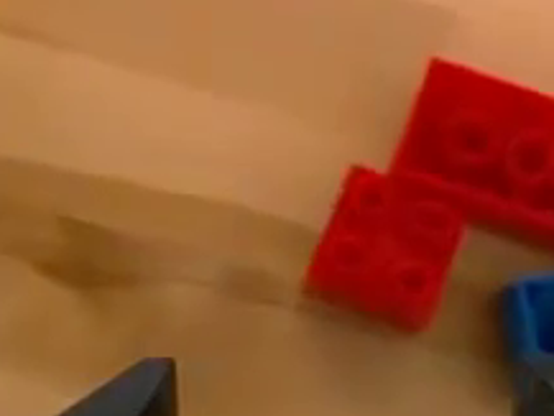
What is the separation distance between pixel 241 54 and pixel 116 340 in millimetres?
89

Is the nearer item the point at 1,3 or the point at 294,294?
the point at 294,294

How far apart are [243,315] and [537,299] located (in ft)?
0.249

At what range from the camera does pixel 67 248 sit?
0.748 ft

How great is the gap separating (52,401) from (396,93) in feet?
0.418

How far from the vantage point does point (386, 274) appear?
0.208m

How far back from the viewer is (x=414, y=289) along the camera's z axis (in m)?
0.208

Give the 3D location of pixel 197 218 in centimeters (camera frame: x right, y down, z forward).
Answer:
(-2.2, 0.3, 23.0)

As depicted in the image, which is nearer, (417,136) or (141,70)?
(417,136)

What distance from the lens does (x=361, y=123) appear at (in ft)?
0.775

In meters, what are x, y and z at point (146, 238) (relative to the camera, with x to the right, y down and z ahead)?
(-0.036, 0.009, 0.228)

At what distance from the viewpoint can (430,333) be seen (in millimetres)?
220

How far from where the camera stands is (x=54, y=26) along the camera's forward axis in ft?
0.807

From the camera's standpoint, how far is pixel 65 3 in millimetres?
248

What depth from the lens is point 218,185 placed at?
0.232 metres
